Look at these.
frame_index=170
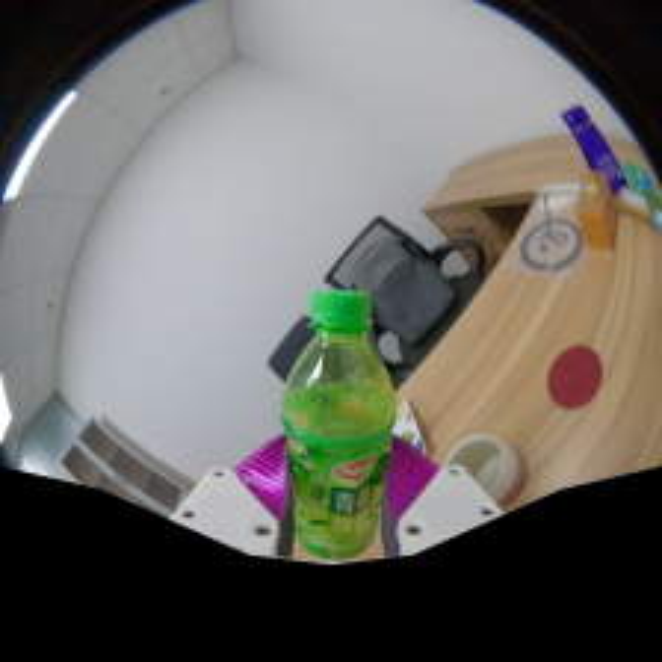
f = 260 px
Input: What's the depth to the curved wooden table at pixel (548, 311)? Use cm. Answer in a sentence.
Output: The curved wooden table at pixel (548, 311) is at a depth of 28.8 cm.
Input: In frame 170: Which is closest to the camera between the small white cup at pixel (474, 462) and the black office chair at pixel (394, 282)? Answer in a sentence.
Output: Out of the small white cup at pixel (474, 462) and the black office chair at pixel (394, 282), closest to the camera is the small white cup.
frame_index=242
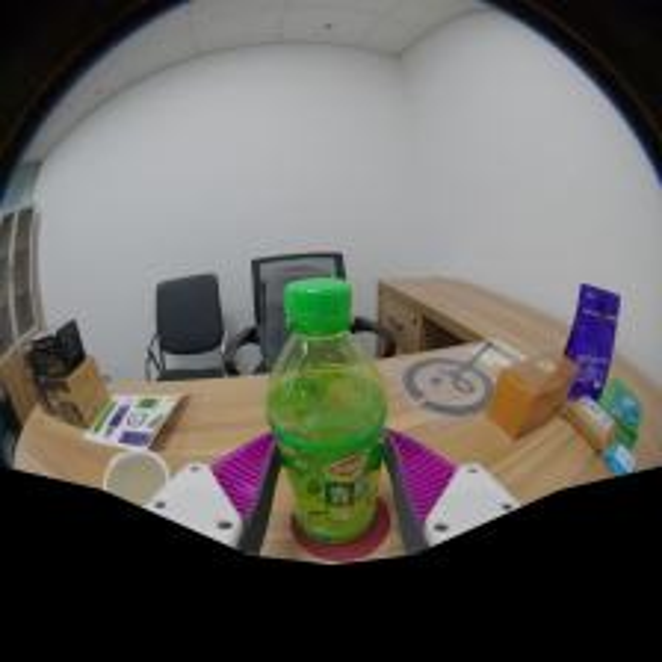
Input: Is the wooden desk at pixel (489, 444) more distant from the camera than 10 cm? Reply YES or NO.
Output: YES
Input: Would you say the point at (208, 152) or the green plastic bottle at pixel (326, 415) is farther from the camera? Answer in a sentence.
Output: Between the point at (208, 152) and the green plastic bottle at pixel (326, 415), the more distant from the lens is the point at (208, 152).
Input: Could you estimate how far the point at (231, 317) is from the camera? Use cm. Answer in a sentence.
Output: The distance from the camera to the point at (231, 317) is 148.0 cm.
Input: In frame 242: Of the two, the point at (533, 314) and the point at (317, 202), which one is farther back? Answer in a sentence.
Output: Of the point at (533, 314) and the point at (317, 202), the more distant from the viewpoint is the point at (317, 202).
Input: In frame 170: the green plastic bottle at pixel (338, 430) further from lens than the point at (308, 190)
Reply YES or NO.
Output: NO
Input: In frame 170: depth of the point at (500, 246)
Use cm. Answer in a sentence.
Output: The camera is separated from the point at (500, 246) by 82.5 cm.
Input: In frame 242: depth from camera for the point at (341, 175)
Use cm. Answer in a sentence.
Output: The point at (341, 175) appears at a camera distance of 133.2 cm.
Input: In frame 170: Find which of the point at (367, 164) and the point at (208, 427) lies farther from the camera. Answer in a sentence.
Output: Comparing how far the point at (367, 164) and the point at (208, 427) are from the camera, the farther is the point at (208, 427).
